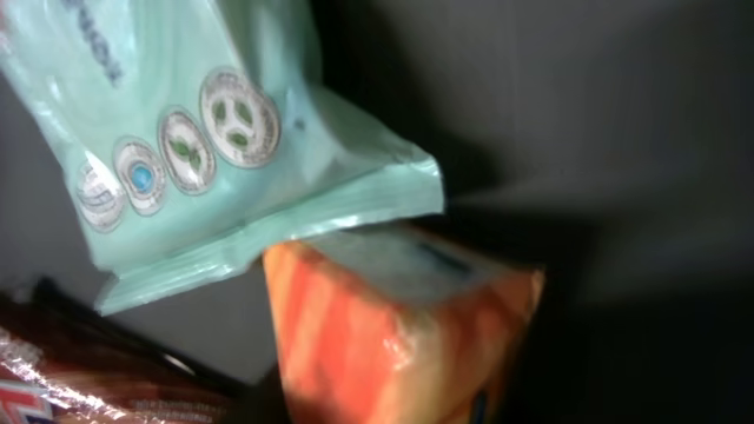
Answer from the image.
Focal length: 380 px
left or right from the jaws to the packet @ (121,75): Left.
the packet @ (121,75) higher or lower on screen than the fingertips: Higher.
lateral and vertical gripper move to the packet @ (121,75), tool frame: 5.4 cm left and 6.3 cm up.
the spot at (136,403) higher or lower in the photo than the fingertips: Lower.
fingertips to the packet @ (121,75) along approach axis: 1.5 cm.
